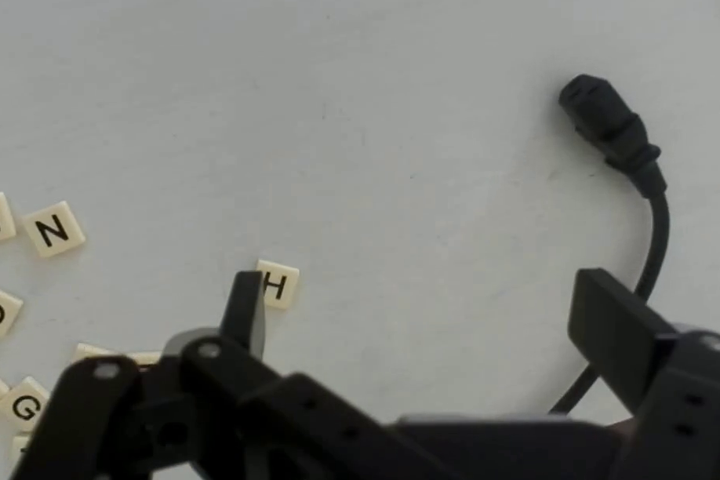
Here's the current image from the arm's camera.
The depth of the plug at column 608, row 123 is 23 cm.
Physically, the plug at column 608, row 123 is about 6 cm in length.
